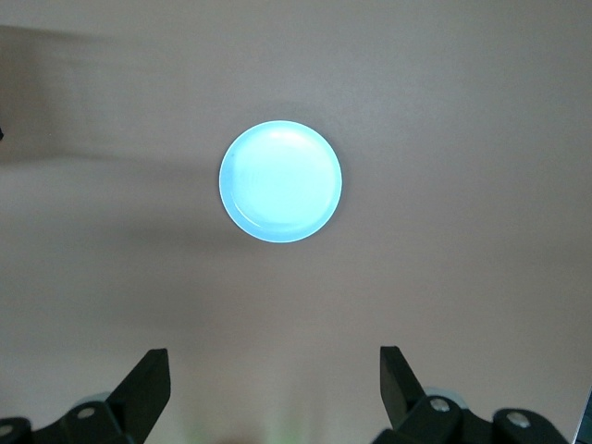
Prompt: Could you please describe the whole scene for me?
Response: A single round, pale blue object that looks like a plate lies on a plain greyish surface. Two black gripper fingers reach in from the bottom of the photo, and there are soft shadows on the left.

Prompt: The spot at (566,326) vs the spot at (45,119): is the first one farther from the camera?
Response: Yes.

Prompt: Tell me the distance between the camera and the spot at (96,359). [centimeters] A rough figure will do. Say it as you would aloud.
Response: Sixty-two centimetres.

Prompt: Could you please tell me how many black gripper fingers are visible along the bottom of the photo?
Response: There are two black gripper fingers visible.

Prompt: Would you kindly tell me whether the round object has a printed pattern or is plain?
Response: It looks plain, with no printed pattern.

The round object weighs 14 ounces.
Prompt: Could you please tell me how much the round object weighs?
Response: 14 ounces.

